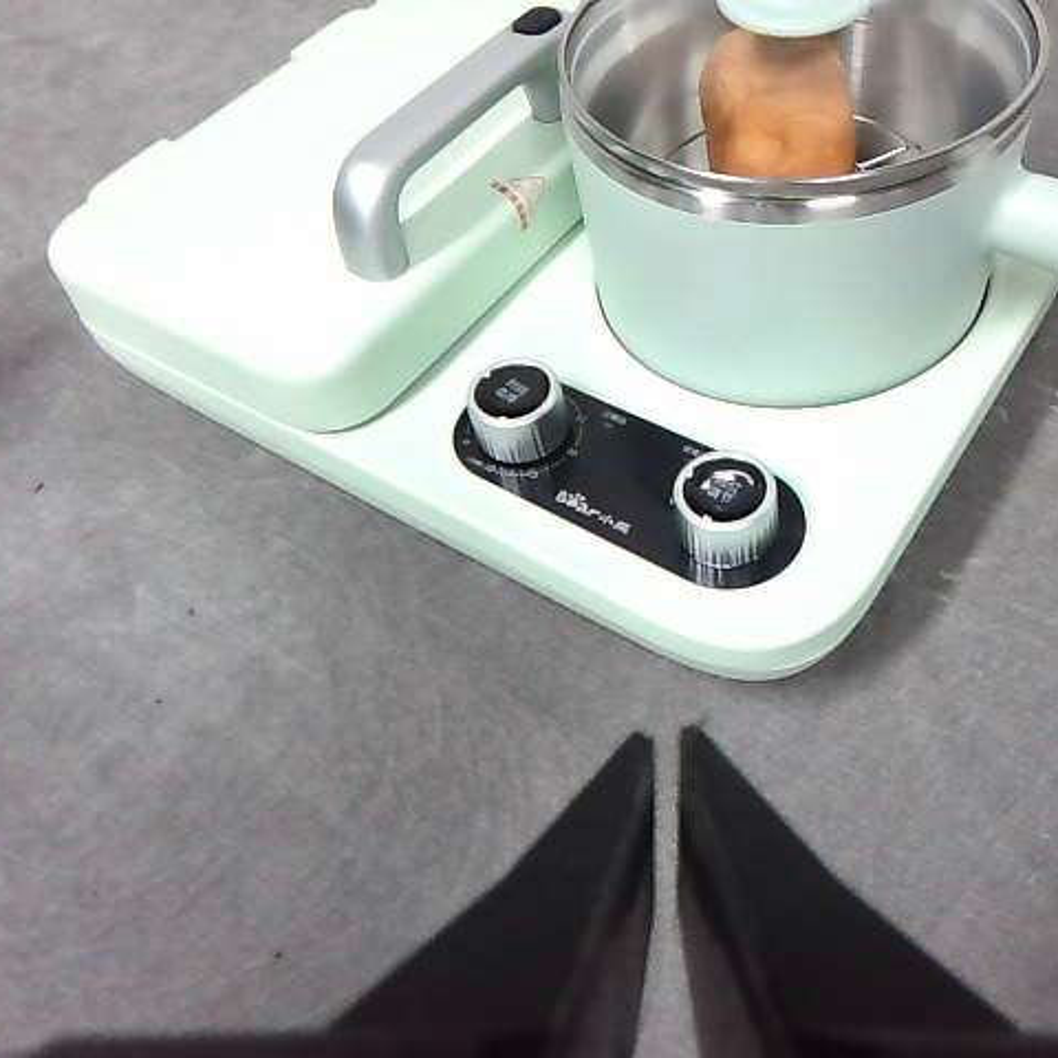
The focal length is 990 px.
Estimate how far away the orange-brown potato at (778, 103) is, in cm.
33.7
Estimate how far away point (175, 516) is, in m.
0.419
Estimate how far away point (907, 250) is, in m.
0.306
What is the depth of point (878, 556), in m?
0.316
